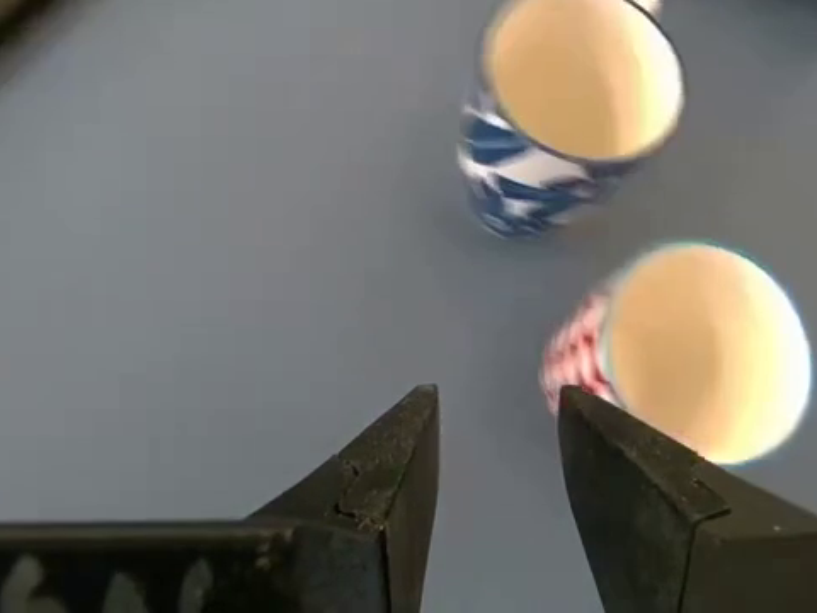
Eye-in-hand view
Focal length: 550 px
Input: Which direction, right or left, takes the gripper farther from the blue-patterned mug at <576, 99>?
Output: left
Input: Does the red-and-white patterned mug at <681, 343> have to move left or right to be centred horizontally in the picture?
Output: left
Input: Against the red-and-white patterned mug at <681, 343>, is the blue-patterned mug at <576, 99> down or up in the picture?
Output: up
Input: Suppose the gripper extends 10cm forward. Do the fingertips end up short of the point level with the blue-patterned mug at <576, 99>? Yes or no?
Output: yes
